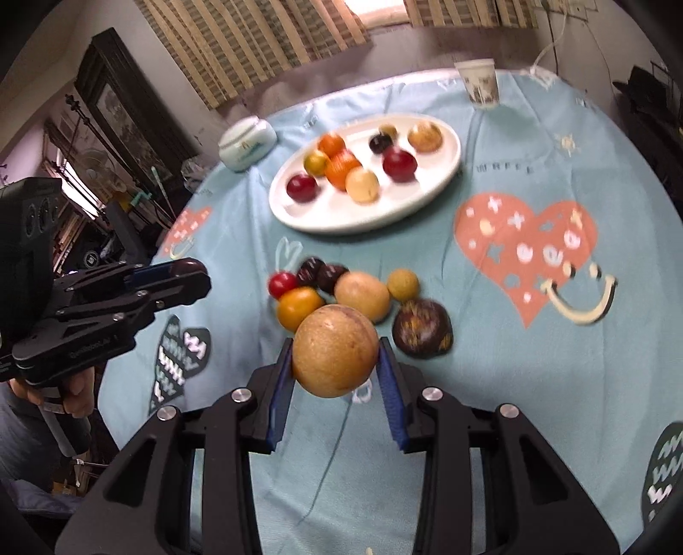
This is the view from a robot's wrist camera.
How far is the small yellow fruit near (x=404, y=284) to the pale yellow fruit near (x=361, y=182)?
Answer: Roughly 130 mm.
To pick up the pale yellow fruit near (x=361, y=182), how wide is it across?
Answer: Roughly 37 mm.
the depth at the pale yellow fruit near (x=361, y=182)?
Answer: Roughly 267 mm.
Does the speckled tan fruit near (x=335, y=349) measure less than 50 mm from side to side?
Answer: Yes.
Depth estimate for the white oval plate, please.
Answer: Roughly 300 mm.
